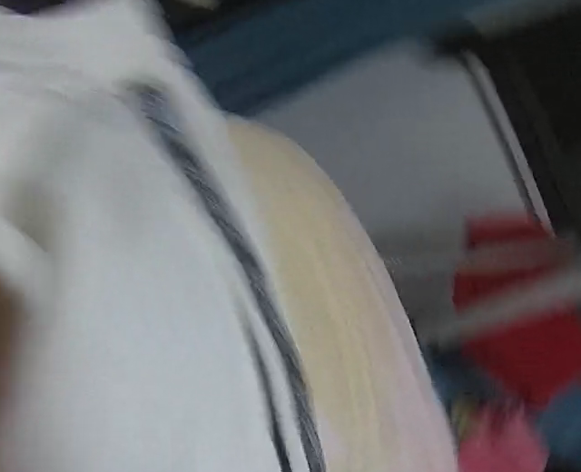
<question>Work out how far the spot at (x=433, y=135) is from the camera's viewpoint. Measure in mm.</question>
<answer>The spot at (x=433, y=135) sits about 2112 mm away.</answer>
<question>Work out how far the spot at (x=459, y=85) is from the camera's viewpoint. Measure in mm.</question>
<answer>The spot at (x=459, y=85) sits about 2093 mm away.</answer>
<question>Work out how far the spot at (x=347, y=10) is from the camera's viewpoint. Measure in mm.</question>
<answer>The spot at (x=347, y=10) sits about 2085 mm away.</answer>
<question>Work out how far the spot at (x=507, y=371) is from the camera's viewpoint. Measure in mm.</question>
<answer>The spot at (x=507, y=371) sits about 1608 mm away.</answer>
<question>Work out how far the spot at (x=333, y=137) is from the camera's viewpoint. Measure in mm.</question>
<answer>The spot at (x=333, y=137) sits about 2211 mm away.</answer>
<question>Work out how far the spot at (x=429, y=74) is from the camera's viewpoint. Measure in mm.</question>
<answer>The spot at (x=429, y=74) sits about 2121 mm away.</answer>
